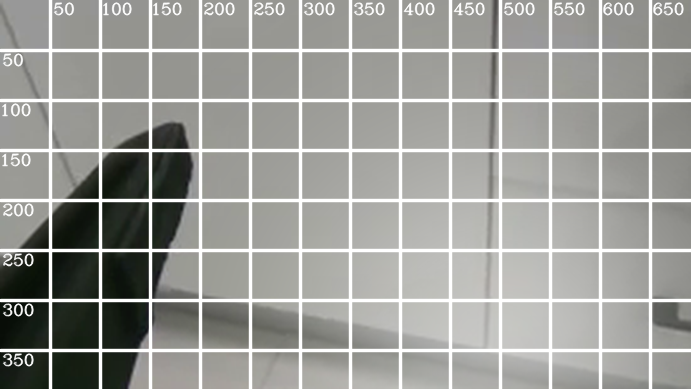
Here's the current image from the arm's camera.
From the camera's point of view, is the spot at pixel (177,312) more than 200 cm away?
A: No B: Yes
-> A
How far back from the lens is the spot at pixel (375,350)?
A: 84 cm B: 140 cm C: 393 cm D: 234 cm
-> A
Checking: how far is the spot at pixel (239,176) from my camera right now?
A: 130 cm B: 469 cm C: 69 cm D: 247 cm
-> C
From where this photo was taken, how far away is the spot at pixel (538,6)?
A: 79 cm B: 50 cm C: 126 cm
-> B
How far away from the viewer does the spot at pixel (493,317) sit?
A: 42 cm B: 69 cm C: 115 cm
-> B
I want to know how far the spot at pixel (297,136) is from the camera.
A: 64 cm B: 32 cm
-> A
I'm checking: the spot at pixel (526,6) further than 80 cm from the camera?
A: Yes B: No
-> B
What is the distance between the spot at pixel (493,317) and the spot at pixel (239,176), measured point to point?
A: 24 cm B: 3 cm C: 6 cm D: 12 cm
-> A
